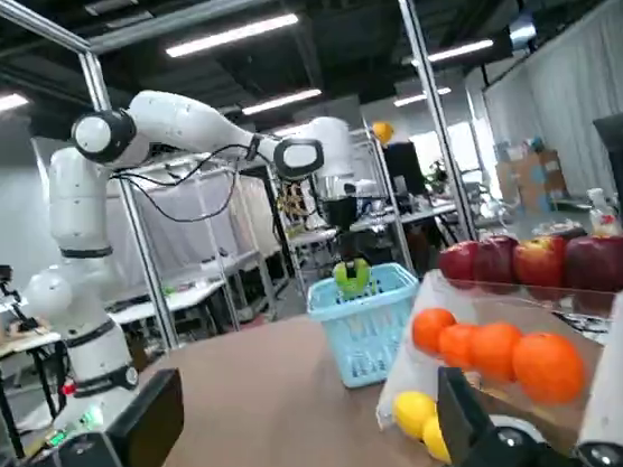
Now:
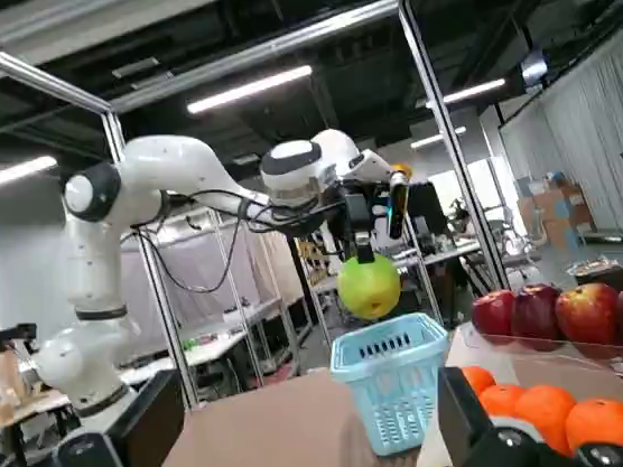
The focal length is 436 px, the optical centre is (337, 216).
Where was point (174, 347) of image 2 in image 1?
[155, 291]
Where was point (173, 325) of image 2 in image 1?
[154, 270]
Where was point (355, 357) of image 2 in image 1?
[330, 301]
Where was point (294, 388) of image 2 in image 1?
[271, 329]
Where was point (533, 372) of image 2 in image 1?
[491, 313]
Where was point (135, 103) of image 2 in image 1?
[113, 43]
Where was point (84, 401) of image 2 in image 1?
[73, 332]
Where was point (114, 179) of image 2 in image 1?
moved
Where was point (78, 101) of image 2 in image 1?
[55, 37]
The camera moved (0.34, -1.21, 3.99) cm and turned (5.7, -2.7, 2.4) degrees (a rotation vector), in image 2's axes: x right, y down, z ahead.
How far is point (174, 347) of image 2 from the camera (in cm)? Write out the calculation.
Same point in image 1: (155, 291)
Lens distortion: small
Without the rotation = (155, 291) rotated by (-5.7, 2.7, -2.4) degrees = (179, 342)
Shift in x = 179 - 174 = 5 px, too small to triangulate
Depth ~ 158.0 cm
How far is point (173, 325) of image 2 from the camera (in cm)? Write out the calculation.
Same point in image 1: (154, 270)
Lens distortion: small
Without the rotation = (154, 270) rotated by (-5.7, 2.7, -2.4) degrees = (178, 321)
Shift in x = 178 - 173 = 5 px, too small to triangulate
Depth ~ 159.0 cm
